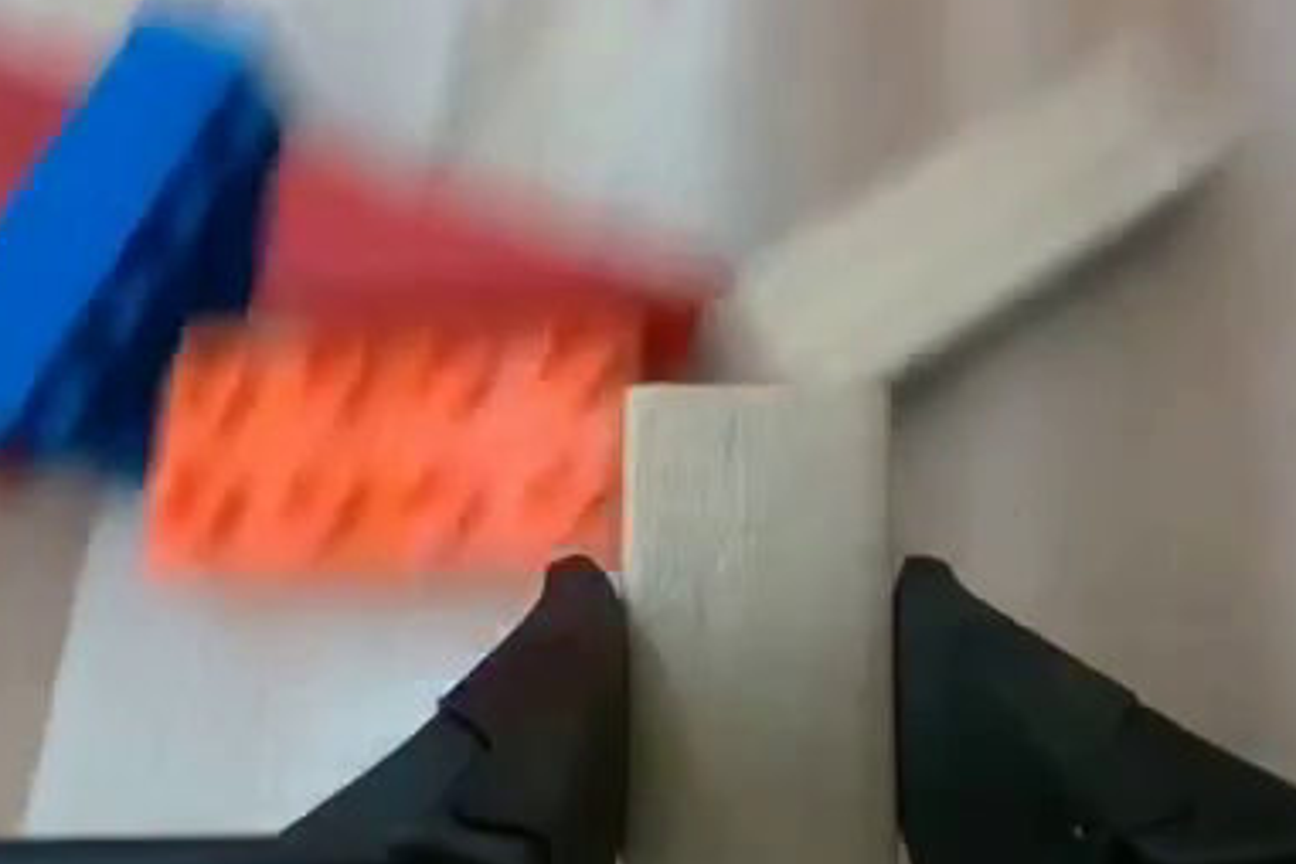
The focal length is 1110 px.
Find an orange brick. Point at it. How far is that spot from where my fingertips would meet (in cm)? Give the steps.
Where the fingertips would meet: pixel (745, 624), depth ≈ 11.0 cm
Orange brick: pixel (379, 443), depth ≈ 14.0 cm
Ahead = object depth - fingertip depth = 14.0 - 11.0 = 3.0 cm
Right of the fingertips ≈ -4.4 cm
Down from the fingertips ≈ -1.8 cm
Distance = √(ahead² + right² + down²) = √(3.0² + (-4.4)² + (-1.8)²) = 5.6 cm
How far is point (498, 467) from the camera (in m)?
0.139
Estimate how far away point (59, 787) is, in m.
0.153
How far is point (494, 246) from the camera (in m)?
0.145
